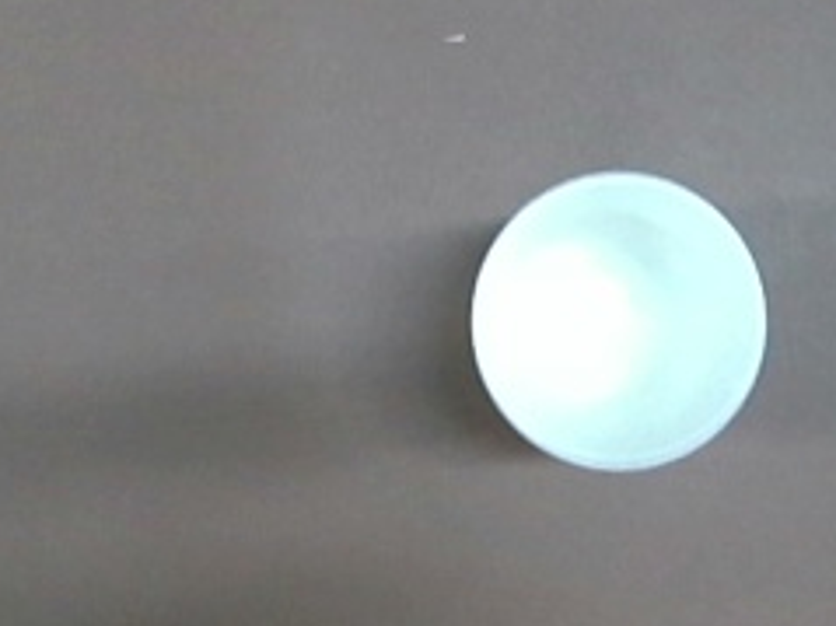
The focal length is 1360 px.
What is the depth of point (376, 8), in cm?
42.7
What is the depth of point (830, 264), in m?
0.43
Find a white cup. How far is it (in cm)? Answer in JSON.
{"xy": [620, 295], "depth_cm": 39.9}
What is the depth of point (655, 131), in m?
0.43
